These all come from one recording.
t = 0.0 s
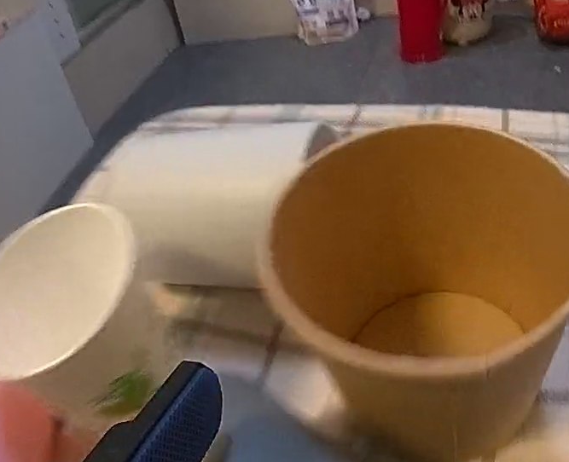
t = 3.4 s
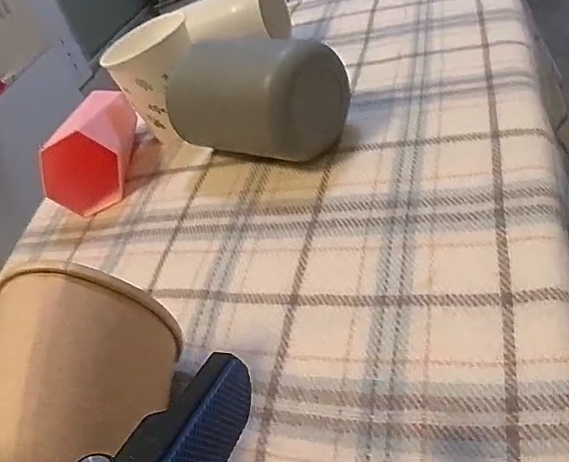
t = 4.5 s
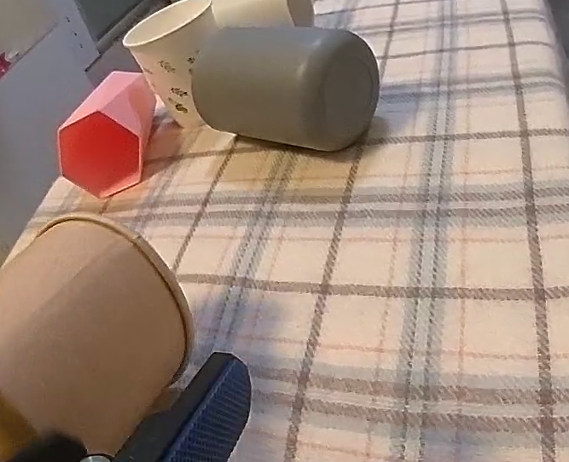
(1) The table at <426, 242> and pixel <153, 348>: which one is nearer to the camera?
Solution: Pixel <153, 348>.
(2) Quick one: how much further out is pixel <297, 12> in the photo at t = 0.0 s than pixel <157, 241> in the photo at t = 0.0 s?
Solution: About 1.38 meters.
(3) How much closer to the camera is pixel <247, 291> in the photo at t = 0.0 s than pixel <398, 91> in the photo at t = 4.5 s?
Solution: 0.08 meters.
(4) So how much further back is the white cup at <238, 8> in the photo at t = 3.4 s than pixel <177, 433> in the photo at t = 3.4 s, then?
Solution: About 0.31 meters.
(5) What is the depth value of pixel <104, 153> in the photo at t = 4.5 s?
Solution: About 0.35 meters.
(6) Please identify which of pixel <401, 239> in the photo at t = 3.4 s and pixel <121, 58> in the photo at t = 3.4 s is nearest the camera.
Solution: Pixel <401, 239> in the photo at t = 3.4 s.
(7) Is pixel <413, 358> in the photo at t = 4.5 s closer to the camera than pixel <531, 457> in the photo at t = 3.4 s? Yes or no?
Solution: No.
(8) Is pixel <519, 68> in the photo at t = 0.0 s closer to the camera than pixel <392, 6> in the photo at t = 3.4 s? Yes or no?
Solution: No.
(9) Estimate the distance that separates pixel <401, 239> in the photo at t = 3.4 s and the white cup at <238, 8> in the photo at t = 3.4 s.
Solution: About 0.26 meters.
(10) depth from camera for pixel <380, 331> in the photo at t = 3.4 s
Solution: About 0.21 meters.
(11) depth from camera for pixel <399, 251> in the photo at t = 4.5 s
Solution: About 0.24 meters.
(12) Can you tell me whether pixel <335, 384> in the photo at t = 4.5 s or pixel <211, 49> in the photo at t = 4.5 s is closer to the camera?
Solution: Pixel <335, 384> in the photo at t = 4.5 s.
